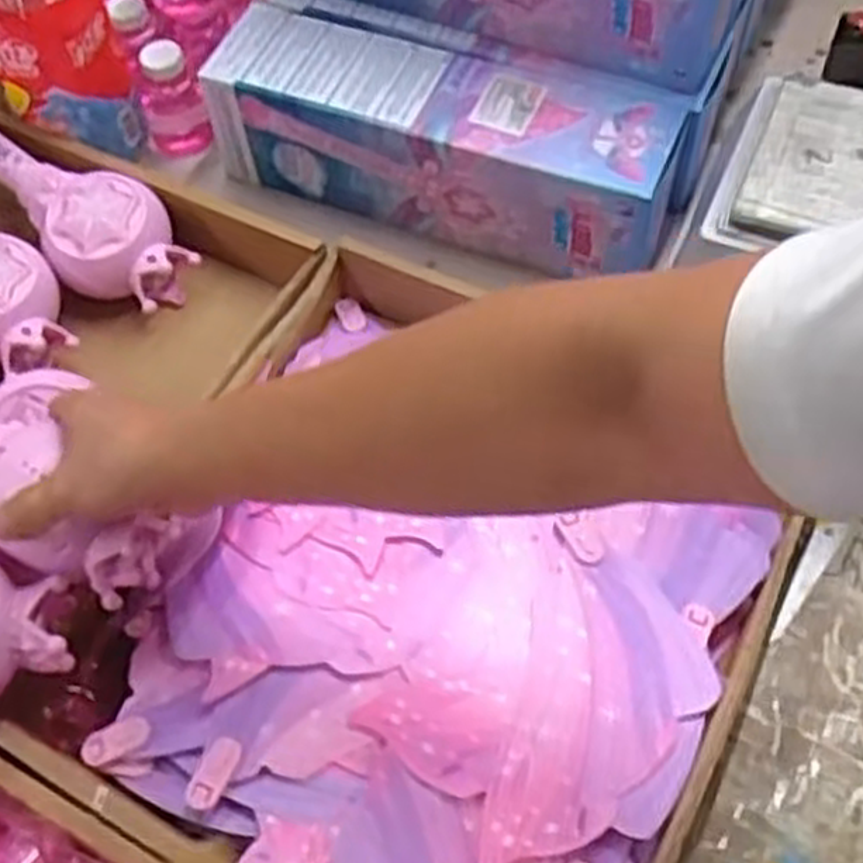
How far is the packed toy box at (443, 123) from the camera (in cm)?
76.9
